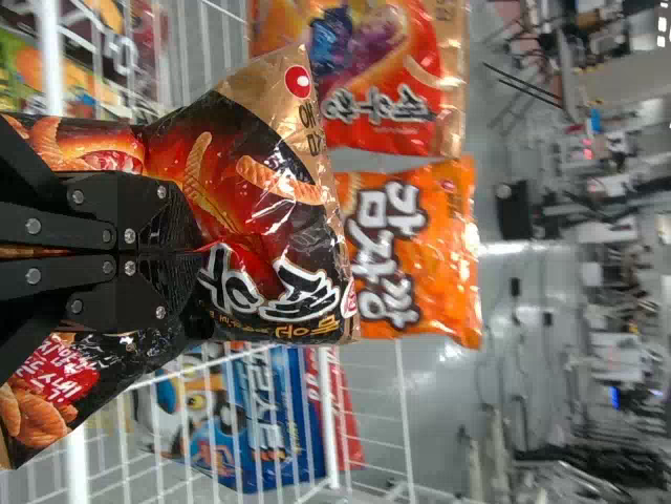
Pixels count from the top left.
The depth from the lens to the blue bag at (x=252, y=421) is 17.8 inches.
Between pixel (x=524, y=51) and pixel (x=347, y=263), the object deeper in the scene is pixel (x=524, y=51).
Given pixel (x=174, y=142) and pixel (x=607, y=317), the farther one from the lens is pixel (x=607, y=317).
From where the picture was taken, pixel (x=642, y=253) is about 200.3 inches away.
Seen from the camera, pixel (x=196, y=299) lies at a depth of 7.9 inches.
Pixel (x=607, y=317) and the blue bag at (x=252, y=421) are 234.4 inches apart.
